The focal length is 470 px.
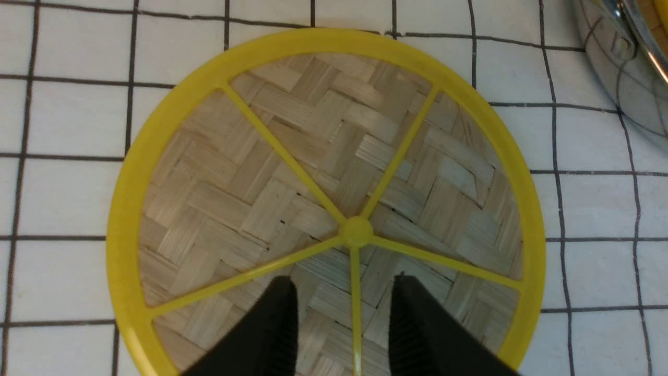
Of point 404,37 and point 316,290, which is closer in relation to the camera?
point 316,290

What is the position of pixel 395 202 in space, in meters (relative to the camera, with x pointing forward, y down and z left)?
(0.223, 0.004, -0.028)

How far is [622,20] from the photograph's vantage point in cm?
22.3

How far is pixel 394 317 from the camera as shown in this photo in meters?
0.111

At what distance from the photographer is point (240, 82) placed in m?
0.236

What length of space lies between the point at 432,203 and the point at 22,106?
20.9cm

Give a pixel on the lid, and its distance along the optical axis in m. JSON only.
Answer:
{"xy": [293, 172], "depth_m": 0.221}

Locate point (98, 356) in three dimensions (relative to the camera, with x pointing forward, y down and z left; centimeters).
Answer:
(22.1, 7.6, 11.1)

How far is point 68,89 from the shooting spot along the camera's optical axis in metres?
0.241

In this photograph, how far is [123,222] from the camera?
0.218 m

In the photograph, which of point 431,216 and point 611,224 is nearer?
point 431,216

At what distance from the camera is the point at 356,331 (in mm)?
213

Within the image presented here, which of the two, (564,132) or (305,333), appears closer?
(305,333)

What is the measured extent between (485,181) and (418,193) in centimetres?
4.3

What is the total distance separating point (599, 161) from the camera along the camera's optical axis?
286 millimetres

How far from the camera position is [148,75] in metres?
0.249

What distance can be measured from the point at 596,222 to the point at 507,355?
10.2cm

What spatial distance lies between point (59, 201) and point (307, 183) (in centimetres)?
12.2
